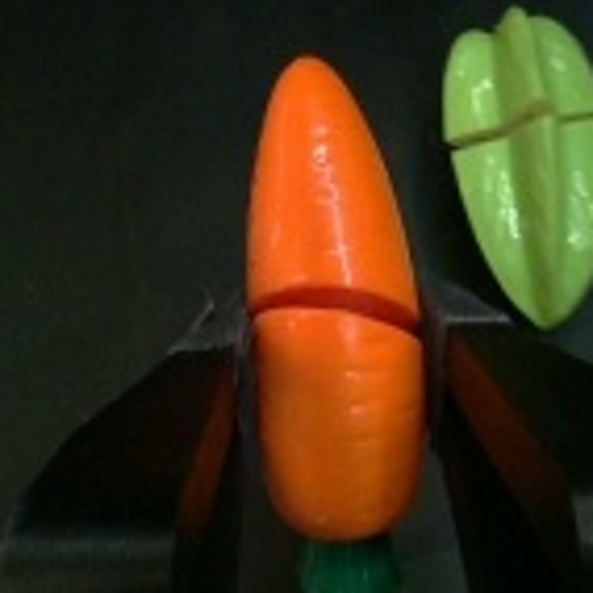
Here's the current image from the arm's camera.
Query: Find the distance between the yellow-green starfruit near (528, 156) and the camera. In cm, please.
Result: 20.1cm
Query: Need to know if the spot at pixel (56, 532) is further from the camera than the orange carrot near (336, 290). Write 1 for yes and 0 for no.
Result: 0
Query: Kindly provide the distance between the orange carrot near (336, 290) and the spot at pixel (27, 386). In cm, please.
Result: 17.4cm
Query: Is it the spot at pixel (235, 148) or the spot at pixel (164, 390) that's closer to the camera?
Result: The spot at pixel (164, 390)
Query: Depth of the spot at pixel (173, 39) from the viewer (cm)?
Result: 28.1cm
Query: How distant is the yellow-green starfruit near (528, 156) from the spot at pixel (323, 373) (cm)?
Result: 11.5cm
